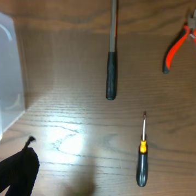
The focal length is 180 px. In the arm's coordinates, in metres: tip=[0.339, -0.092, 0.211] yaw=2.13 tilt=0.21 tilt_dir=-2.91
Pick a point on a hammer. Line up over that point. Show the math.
Hammer: pixel (110, 71)
Going straight down, the gripper lands at: (112, 89)
Offset right in the picture ≈ -0.004 m
Offset up in the picture ≈ 0.030 m
Picture right, in the arm's axes = (cos(yaw), sin(yaw)) = (cos(2.13), sin(2.13)) = (-0.531, 0.848)
Picture up, in the arm's axes = (-sin(yaw), cos(yaw)) = (-0.848, -0.531)
Move = offset right * picture right + offset up * picture up = -0.004 * (-0.531, 0.848) + 0.030 * (-0.848, -0.531) = (-0.023, -0.019) m
Target = tip + move = (0.339, -0.092) + (-0.023, -0.019) = (0.316, -0.111) m
Length of the move = sqrt((-0.023)^2 + (-0.019)^2) = 0.030 m
Already lined up (within 0.02 m)? 0.030 >= 0.02, so no
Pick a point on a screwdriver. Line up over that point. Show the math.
Screwdriver: pixel (142, 158)
Going straight down, the gripper lands at: (112, 89)
Offset right in the picture ≈ 0.056 m
Offset up in the picture ≈ -0.134 m
Picture right, in the arm's axes = (cos(yaw), sin(yaw)) = (cos(2.13), sin(2.13)) = (-0.531, 0.848)
Picture up, in the arm's axes = (-sin(yaw), cos(yaw)) = (-0.848, -0.531)
Move = offset right * picture right + offset up * picture up = 0.056 * (-0.531, 0.848) + (-0.134) * (-0.848, -0.531) = (0.084, 0.119) m
Target = tip + move = (0.339, -0.092) + (0.084, 0.119) = (0.423, 0.027) m
Length of the move = sqrt(0.084^2 + 0.119^2) = 0.146 m
Already lined up (within 0.02 m)? 0.146 >= 0.02, so no
